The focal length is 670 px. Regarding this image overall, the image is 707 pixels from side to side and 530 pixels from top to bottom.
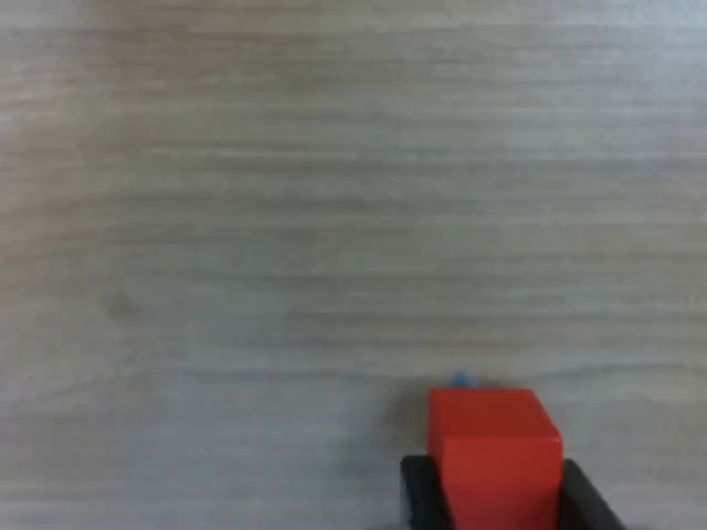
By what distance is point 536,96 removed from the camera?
156mm

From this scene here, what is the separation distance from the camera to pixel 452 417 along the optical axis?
152 millimetres

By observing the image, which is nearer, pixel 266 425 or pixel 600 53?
pixel 600 53

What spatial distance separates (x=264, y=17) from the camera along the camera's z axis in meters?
0.150

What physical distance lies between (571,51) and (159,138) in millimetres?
96

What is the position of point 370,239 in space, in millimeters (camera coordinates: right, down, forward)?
(4, -7, 164)

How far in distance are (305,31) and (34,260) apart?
0.084 meters

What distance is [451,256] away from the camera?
0.545 feet

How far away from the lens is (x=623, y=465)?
7.20 inches

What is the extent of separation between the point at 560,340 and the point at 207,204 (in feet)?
0.310

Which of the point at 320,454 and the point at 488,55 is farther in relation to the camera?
the point at 320,454

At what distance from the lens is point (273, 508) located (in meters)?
0.183

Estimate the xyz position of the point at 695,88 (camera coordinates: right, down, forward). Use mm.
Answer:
(79, -41, 157)

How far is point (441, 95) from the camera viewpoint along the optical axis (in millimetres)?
156

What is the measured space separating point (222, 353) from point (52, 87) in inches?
2.89

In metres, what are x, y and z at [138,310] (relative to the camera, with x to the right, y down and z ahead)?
(-0.053, 0.011, 0.167)

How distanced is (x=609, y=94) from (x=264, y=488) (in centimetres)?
13.1

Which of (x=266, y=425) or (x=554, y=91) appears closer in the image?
(x=554, y=91)

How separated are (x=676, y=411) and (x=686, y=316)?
0.026m

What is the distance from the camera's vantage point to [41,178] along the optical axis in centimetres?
15.8

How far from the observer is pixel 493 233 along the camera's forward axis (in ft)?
0.541
